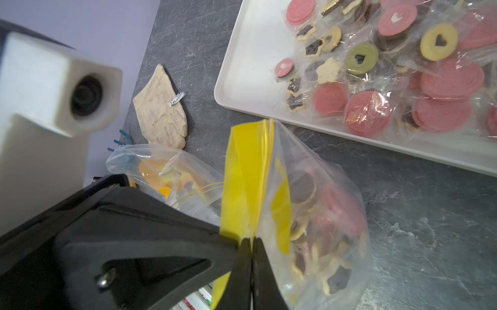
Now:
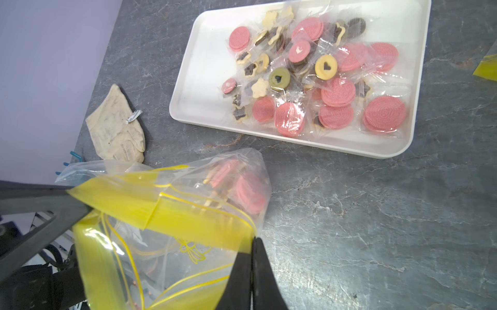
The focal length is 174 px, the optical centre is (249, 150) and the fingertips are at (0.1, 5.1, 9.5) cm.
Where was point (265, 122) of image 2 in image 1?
[330, 115]
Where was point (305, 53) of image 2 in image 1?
[406, 22]
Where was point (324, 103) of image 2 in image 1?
[425, 95]
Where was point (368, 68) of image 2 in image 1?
out of view
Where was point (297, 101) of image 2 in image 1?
[383, 90]
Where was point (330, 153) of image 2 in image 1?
[421, 162]
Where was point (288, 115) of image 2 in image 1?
[367, 108]
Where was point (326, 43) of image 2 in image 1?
[445, 5]
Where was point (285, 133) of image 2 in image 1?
[359, 131]
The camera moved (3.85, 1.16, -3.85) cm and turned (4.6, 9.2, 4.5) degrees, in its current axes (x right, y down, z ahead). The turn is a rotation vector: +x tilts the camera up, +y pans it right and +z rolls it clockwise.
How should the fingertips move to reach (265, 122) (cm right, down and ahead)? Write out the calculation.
In image 1: (330, 115)
Lens distortion: small
With the camera's turn undone = (330, 115) rotated by (-4.6, -9.2, -4.5) degrees = (295, 126)
Disparity in x = 295 - 265 = 30 px
Pixels from centre = 295 - 249 = 46 px
Depth = (focal length · move right - pixels from centre · move ahead) / disparity = (174 · 3.85 - 46 · (-3.85)) / 30 = (669.9 - (-177.1)) / 30 = 847 / 30 = 28.2 cm
Right of the camera ≈ 2.6 cm
Down from the camera ≈ -4.2 cm
From the fingertips = (right, down, depth) - fingertips = (2.6, -4.2, 28.2) - (0.1, 5.1, 9.5) = (2.5, -9.3, 18.7) cm
Between the fingers? no
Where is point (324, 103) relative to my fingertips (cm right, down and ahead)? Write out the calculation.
In image 1: (425, 95)
Lens distortion: small
With the camera's turn undone = (425, 95) rotated by (-4.6, -9.2, -4.5) degrees = (370, 105)
Disparity in x = 370 - 324 = 46 px
Pixels from centre = 370 - 249 = 121 px
Depth = (focal length · move right - pixels from centre · move ahead) / disparity = (174 · 3.85 - 121 · (-3.85)) / 46 = (669.9 - (-465.85)) / 46 = 1135.75 / 46 = 24.7 cm
Right of the camera ≈ 10.7 cm
Down from the camera ≈ -6.2 cm
From the fingertips = (right, down, depth) - fingertips = (10.7, -6.2, 24.7) - (0.1, 5.1, 9.5) = (10.6, -11.3, 15.2) cm
Between the fingers? no
